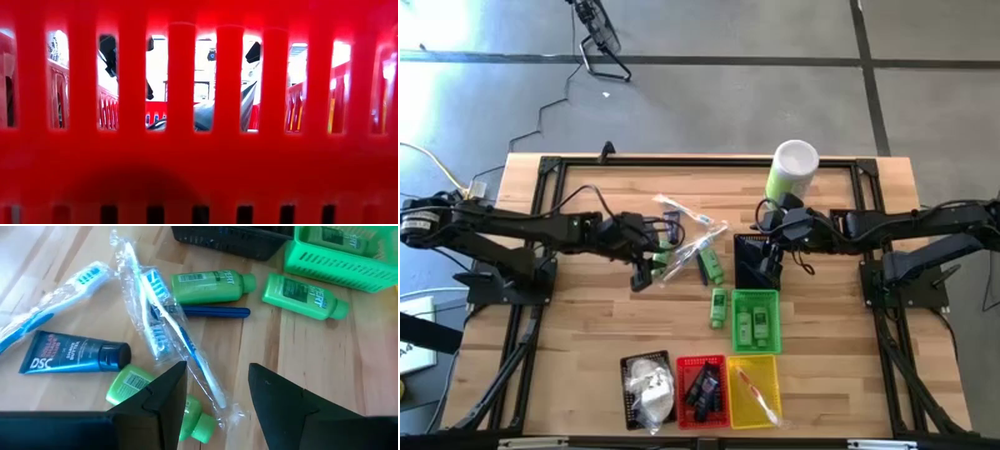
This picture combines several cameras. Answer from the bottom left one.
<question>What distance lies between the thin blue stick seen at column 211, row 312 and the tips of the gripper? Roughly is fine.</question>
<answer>13 cm.</answer>
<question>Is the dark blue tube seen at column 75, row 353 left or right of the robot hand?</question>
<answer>Left.</answer>
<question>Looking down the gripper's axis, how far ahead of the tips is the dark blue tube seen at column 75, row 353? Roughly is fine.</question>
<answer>8 cm.</answer>
